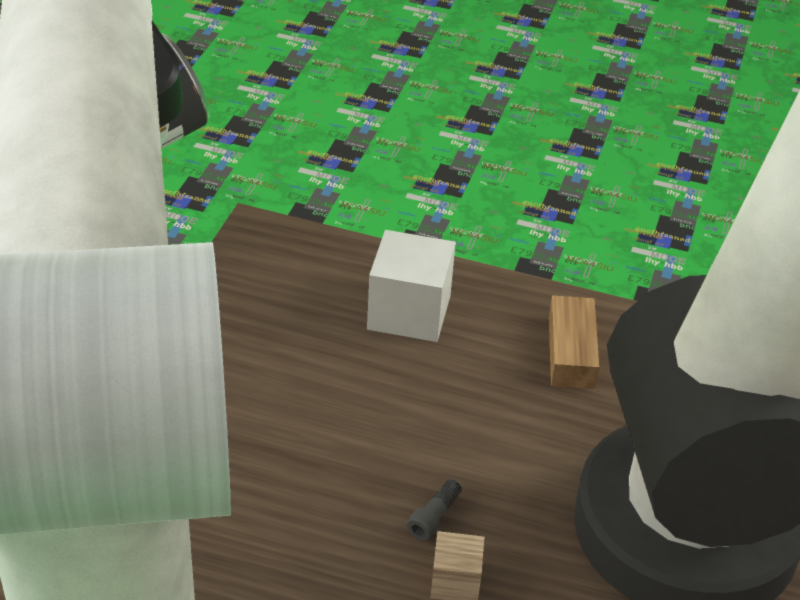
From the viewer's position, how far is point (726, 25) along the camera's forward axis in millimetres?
3096

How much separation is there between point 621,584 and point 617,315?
256mm

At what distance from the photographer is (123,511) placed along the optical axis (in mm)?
466

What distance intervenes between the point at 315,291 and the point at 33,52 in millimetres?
494

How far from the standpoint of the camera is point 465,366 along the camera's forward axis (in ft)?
3.394

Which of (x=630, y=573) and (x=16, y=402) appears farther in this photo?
(x=630, y=573)

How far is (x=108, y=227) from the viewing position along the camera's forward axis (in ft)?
1.674

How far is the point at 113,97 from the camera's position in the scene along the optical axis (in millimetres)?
587

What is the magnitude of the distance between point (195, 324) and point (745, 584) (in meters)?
0.513

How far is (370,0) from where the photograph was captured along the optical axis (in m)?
3.102

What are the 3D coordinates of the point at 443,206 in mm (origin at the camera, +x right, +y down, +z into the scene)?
(77, -165, 2589)

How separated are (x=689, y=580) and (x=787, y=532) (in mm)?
76

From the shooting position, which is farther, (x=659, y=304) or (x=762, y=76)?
(x=762, y=76)

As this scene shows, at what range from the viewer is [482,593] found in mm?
889

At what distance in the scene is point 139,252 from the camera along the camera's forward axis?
1.576 feet

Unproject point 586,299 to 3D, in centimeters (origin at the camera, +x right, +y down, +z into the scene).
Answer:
(13.5, 0.0, 106.2)

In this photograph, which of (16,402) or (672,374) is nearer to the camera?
(16,402)
